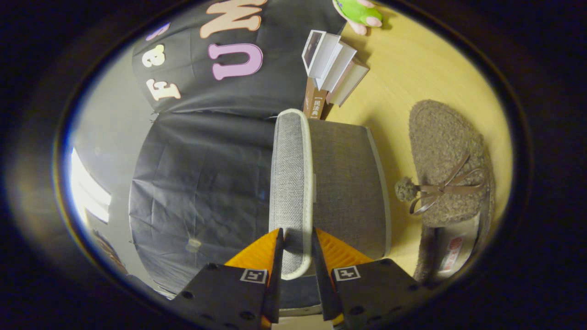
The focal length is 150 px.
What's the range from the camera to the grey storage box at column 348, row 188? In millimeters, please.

195

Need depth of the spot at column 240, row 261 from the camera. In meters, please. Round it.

0.08

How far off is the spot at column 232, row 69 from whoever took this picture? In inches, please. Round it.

25

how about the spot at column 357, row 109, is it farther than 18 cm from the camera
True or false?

true

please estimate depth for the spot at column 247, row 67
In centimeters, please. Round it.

62

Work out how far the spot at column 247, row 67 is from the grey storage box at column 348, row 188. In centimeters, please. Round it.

89

